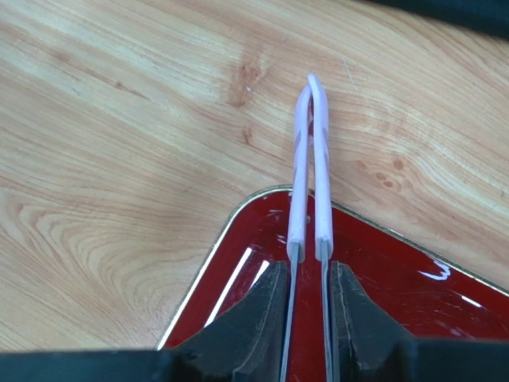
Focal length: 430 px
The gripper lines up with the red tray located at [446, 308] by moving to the right.
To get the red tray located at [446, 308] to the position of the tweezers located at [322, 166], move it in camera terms 5.8 centimeters left, 6.4 centimeters up and 1.3 centimeters back.
